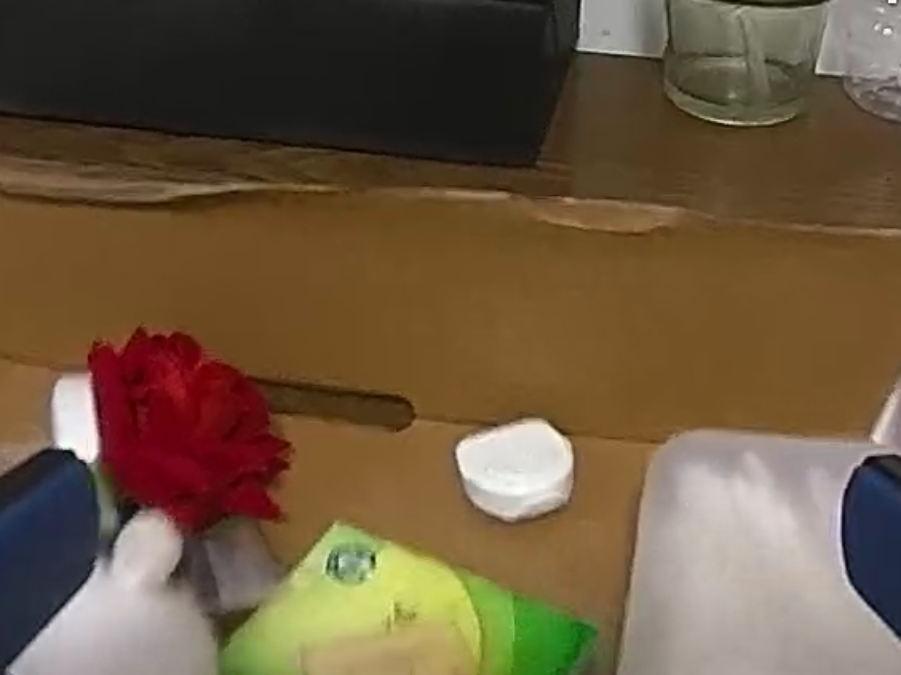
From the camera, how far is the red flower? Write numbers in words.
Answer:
two hundred sixty-six millimetres
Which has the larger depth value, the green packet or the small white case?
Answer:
the small white case
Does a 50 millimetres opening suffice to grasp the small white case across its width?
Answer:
yes
